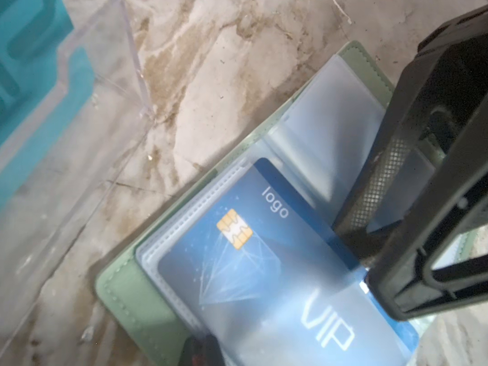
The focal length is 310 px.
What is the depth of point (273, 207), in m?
0.107
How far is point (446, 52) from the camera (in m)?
0.107
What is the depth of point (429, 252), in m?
0.082
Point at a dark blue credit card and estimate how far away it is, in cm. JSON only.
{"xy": [255, 270], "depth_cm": 10.0}
